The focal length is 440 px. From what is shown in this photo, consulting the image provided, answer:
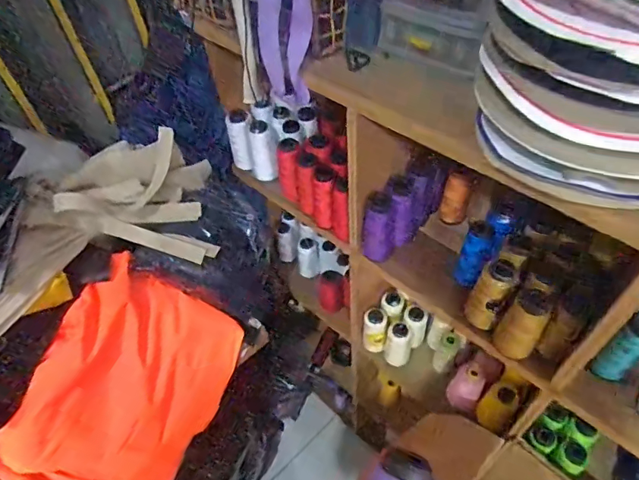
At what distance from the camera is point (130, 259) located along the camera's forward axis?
77.6cm

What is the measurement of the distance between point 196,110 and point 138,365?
47.5 cm

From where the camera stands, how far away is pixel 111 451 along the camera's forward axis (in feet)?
2.531

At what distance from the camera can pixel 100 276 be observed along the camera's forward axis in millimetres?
738

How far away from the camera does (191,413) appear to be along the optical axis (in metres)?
0.857

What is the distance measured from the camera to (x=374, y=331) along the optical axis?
88.3cm

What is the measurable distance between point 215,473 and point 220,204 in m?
0.767

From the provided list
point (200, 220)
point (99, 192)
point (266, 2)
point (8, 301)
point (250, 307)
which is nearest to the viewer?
point (266, 2)

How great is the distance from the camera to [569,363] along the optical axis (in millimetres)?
508

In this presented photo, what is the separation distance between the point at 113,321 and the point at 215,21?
1.628ft

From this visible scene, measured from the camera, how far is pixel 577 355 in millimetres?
497

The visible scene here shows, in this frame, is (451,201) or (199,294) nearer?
(451,201)

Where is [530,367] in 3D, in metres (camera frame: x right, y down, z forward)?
(0.281, 0.170, 0.585)

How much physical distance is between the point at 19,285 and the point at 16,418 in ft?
0.620

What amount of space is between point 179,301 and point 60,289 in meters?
0.198

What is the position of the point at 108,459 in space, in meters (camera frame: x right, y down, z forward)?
(-0.369, 0.384, 0.771)

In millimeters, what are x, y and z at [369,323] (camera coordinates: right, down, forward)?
(102, 169, 890)

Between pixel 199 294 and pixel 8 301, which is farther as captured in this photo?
pixel 199 294

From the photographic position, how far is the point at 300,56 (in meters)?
0.533

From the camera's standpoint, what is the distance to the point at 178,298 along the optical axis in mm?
819

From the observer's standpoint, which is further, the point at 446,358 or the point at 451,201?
the point at 446,358

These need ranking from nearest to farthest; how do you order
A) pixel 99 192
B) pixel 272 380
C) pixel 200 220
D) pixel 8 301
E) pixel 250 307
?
1. pixel 8 301
2. pixel 99 192
3. pixel 200 220
4. pixel 250 307
5. pixel 272 380

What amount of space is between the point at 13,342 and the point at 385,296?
64.3cm
